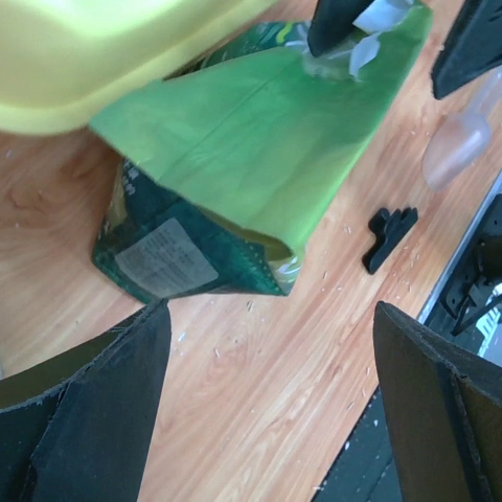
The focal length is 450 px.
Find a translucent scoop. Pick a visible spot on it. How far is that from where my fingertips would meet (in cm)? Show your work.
Where the fingertips would meet: at (270, 308), depth ~ 14.9 cm
Translucent scoop: at (461, 138), depth ~ 55.3 cm
Ahead = object depth - fingertip depth = 55.3 - 14.9 = 40.4 cm
Right of the fingertips ~ 23.1 cm
Down from the fingertips ~ -16.1 cm
Total distance = sqrt(ahead**2 + right**2 + down**2) = sqrt(40.4**2 + 23.1**2 + (-16.1)**2) = 49.2 cm
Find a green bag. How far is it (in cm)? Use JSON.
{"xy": [240, 136], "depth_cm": 20.6}
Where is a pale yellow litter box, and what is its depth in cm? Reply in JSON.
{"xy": [24, 63], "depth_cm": 20.2}
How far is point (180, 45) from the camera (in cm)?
28.5
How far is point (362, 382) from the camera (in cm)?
47.9
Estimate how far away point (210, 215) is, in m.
0.186
